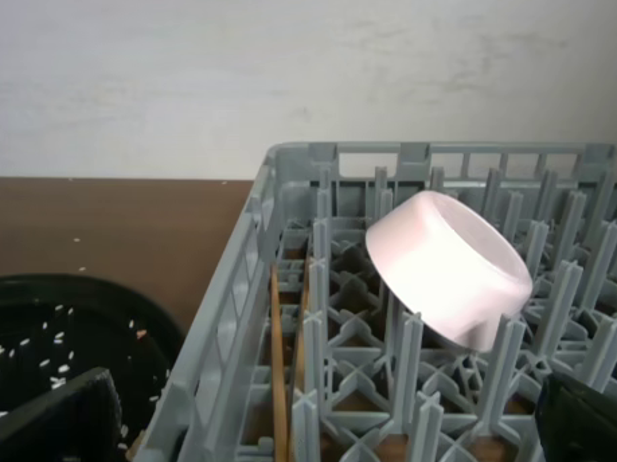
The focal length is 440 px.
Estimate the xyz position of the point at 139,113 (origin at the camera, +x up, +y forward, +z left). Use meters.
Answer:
(0.164, 0.614, 0.236)

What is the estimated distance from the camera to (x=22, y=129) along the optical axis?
643 mm

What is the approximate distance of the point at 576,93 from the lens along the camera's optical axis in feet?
1.792

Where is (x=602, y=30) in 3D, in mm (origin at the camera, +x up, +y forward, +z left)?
(241, 509, -353)

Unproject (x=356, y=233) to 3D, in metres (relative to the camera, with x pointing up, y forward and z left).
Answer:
(-0.002, 0.461, -0.052)

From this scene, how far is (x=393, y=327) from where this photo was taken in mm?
300

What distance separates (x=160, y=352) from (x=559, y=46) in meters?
0.560

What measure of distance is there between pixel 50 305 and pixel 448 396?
0.343m

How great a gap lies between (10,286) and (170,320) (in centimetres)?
16.9

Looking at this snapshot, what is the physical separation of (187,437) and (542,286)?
12.58 inches

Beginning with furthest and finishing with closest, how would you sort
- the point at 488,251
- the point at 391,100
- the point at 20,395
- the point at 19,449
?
the point at 391,100 > the point at 20,395 > the point at 488,251 > the point at 19,449

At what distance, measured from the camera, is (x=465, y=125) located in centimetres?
57.9

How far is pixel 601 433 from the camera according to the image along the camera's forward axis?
7.2 cm

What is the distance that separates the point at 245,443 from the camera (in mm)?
258

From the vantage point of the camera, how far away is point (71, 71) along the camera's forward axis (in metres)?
0.595

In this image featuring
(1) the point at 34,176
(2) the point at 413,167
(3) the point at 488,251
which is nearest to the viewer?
(3) the point at 488,251

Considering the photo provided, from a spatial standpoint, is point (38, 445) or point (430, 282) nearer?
point (38, 445)

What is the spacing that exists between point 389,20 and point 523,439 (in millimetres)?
471

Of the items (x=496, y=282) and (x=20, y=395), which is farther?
(x=20, y=395)

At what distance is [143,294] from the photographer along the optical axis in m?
0.379

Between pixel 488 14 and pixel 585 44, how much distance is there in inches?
4.97

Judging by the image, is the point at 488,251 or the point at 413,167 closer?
the point at 488,251

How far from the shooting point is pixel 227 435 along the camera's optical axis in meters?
0.236
